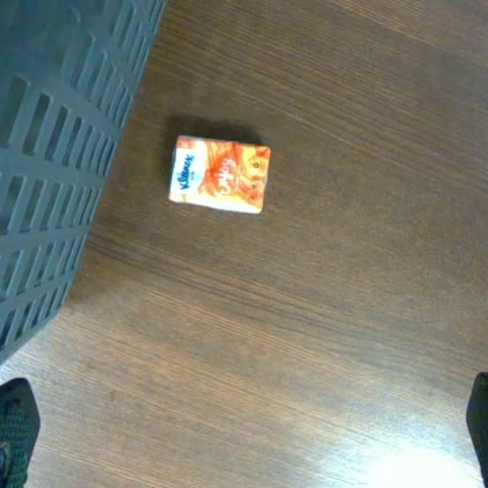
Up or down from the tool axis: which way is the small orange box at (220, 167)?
down

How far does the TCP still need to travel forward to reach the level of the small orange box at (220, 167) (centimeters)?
26.8

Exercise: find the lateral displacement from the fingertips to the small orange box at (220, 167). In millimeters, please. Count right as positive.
-28

